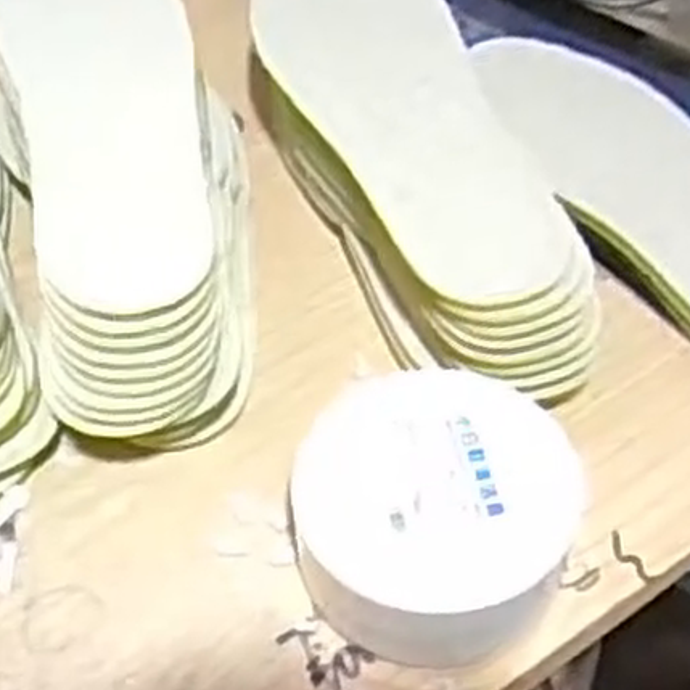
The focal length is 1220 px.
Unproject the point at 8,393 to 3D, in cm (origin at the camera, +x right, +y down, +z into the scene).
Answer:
(-13.5, 1.9, 48.6)

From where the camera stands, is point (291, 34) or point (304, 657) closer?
point (304, 657)

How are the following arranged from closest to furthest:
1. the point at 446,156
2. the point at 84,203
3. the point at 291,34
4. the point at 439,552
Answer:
the point at 439,552
the point at 84,203
the point at 446,156
the point at 291,34

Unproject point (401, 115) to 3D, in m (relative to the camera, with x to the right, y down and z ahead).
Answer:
(0.024, -0.100, 0.546)

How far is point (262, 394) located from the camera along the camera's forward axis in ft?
1.733

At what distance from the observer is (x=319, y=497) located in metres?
0.437

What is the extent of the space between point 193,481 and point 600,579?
167 millimetres

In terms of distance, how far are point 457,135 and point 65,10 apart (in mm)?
180

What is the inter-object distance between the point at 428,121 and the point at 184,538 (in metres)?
0.209

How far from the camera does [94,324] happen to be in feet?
1.466

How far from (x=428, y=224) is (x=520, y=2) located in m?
0.342

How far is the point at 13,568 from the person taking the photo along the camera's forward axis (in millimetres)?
475

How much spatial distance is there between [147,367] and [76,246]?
5.2 cm

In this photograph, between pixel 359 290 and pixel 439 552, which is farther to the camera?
pixel 359 290

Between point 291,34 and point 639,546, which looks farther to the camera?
point 291,34

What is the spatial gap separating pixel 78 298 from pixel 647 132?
0.314m

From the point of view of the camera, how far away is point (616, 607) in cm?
46.1

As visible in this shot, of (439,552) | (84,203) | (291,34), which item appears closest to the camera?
(439,552)

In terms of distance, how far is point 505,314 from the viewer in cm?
47.9

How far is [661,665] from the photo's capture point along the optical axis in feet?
3.573

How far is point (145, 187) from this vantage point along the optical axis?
0.483 meters

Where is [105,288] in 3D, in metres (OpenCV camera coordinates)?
(-0.088, -0.021, 0.449)

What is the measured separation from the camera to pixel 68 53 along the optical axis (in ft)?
1.741
